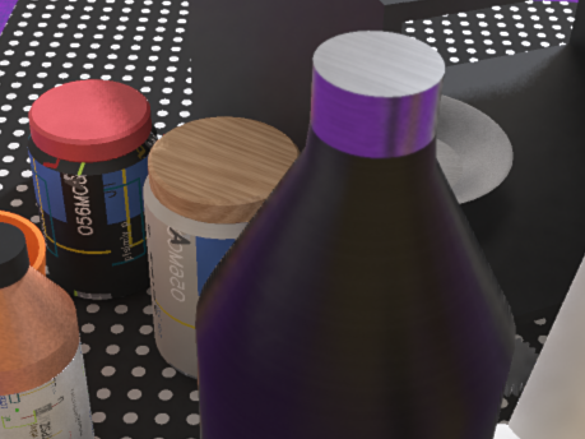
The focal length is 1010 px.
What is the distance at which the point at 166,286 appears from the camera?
535 millimetres

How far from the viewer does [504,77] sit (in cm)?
83.2

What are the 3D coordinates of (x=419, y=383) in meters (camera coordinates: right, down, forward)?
(0.031, 0.040, 0.244)

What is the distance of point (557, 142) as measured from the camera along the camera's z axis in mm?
758

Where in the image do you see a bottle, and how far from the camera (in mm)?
[351, 365], 241 mm

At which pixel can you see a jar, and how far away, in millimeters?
(92, 185), 562 millimeters

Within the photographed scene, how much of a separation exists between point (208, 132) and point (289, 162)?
0.05 metres

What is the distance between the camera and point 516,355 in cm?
58.2

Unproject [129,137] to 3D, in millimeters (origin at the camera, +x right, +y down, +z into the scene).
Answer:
(-89, -45, 558)

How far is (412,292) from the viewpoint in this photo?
0.786ft

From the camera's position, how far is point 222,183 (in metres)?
0.50

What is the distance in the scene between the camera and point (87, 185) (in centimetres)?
56.2

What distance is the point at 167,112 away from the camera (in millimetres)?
791

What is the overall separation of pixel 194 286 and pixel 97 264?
0.325 feet
